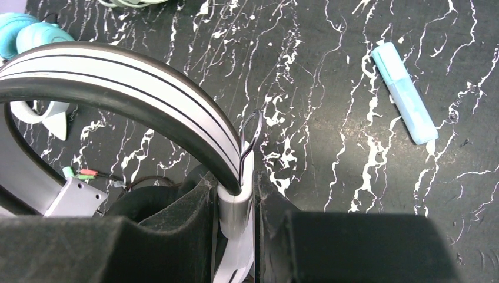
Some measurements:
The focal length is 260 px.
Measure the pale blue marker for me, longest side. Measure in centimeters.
11.7
